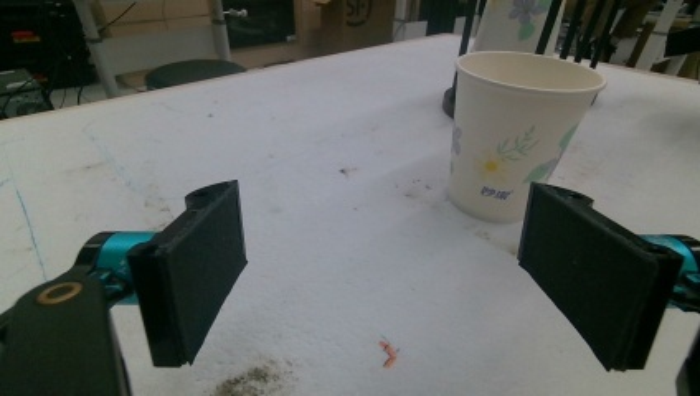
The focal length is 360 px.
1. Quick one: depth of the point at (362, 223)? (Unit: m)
Close to 0.206 metres.
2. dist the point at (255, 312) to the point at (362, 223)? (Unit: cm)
Roughly 7.9 centimetres in a straight line.
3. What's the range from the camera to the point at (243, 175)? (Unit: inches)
Roughly 9.6 inches from the viewpoint.
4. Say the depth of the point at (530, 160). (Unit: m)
0.183 metres.
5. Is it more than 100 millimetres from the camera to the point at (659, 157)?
yes
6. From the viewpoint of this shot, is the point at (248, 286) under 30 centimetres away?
yes
